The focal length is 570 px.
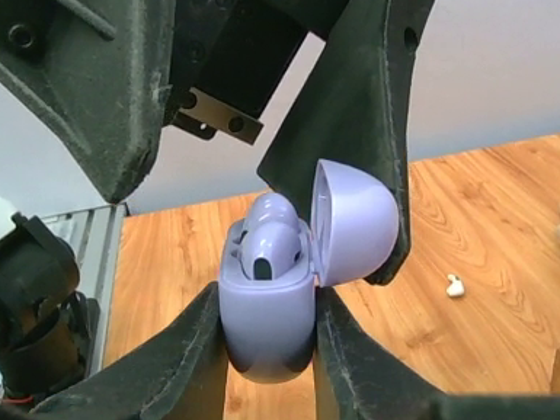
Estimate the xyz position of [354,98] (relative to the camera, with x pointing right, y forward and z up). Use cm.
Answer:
(2.2, 16.6, 3.3)

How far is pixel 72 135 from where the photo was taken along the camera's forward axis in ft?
0.39

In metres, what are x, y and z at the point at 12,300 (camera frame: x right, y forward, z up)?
(-0.192, 0.409, -0.065)

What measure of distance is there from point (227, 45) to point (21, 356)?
358mm

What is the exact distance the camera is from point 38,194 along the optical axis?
0.75m

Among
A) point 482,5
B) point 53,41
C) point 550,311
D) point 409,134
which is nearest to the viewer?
point 53,41

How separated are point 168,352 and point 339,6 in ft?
0.43

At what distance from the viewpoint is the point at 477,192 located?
2.236 ft

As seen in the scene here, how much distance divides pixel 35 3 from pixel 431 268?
0.49 m

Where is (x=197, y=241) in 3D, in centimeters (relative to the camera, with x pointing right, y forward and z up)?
(-9.7, 67.2, -3.8)

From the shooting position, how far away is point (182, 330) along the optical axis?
109 millimetres

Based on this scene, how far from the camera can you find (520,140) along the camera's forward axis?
0.79m

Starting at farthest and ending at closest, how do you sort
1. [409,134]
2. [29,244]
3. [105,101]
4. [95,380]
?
[409,134]
[29,244]
[105,101]
[95,380]

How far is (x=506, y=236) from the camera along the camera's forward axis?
0.60m

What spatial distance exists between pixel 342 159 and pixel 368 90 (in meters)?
0.02

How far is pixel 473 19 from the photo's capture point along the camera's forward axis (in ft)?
2.36

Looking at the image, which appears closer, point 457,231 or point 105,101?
point 105,101

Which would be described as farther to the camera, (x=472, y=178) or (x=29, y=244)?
(x=472, y=178)

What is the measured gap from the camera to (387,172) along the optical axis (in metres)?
0.15

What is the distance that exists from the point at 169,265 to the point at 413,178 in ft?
1.08

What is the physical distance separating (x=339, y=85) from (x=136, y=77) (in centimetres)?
8.3

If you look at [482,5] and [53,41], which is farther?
[482,5]

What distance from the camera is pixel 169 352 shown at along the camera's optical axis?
9.7 cm
